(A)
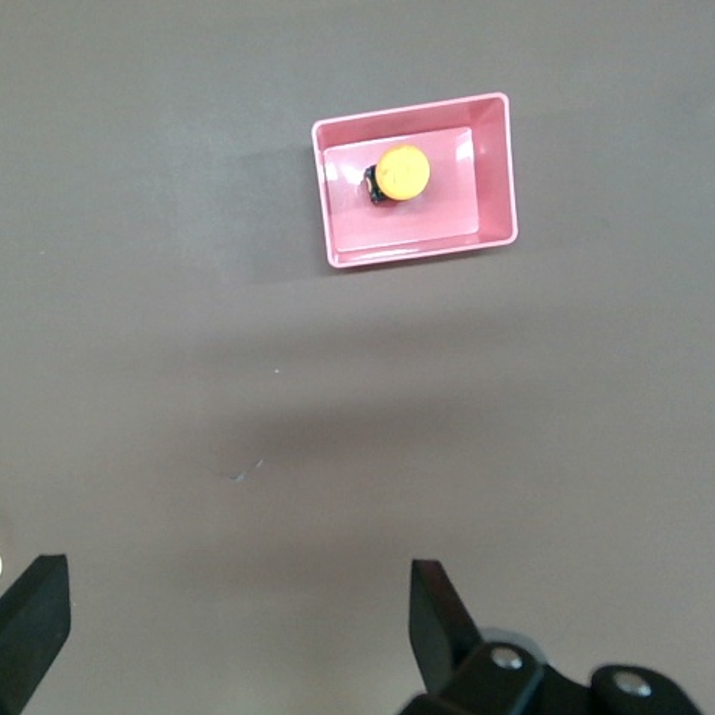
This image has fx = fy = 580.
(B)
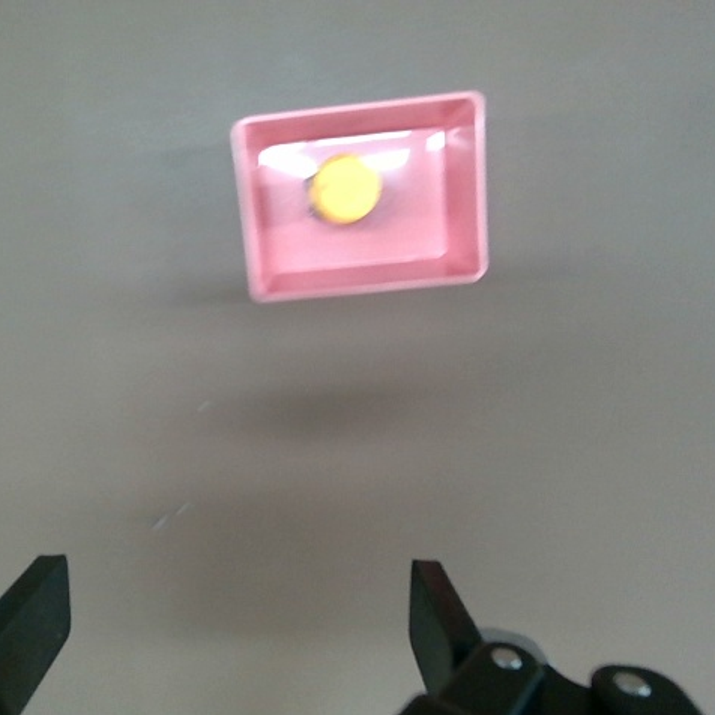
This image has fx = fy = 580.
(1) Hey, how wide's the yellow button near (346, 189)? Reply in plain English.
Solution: About 3.8cm across.
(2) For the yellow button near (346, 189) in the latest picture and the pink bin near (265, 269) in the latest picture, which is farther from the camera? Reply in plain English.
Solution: Probably the pink bin.
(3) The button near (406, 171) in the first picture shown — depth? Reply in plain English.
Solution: I'd say 42.1cm.
